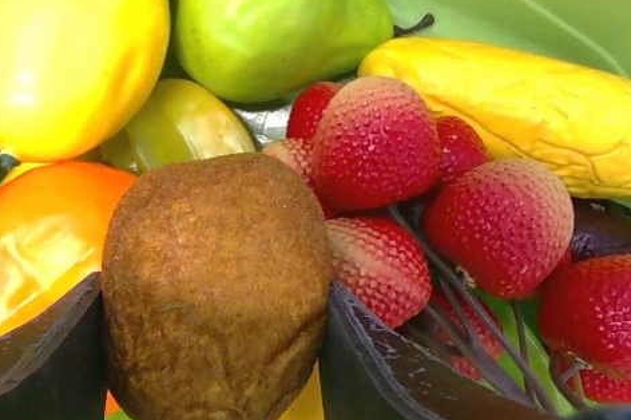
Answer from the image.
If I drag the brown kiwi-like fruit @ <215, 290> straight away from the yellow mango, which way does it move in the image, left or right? right
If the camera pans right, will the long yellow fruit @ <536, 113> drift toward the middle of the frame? yes
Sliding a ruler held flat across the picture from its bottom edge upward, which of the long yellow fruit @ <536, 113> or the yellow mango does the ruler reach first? the long yellow fruit
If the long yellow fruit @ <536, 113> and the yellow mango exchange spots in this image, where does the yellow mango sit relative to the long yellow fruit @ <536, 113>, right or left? right
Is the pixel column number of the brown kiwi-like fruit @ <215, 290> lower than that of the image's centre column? yes
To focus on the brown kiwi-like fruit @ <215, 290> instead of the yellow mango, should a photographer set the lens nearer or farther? nearer
